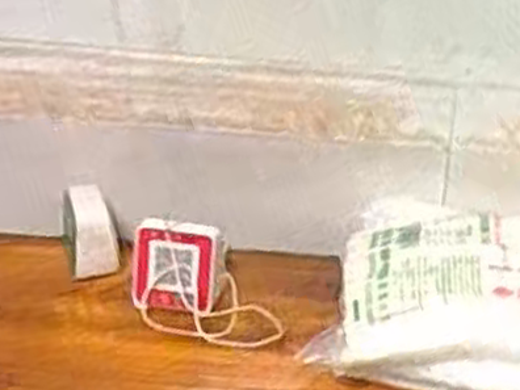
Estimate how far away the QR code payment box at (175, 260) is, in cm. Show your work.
Endpoints: (130, 268), (225, 268)
True size ≈ 10.5 cm
Apparent size = 225 - 130 = 95 px
Focal length ≈ 970 px
Distance = focal length × true size / apparent size = 970 × 10.5 / 95 = 107.2 cm
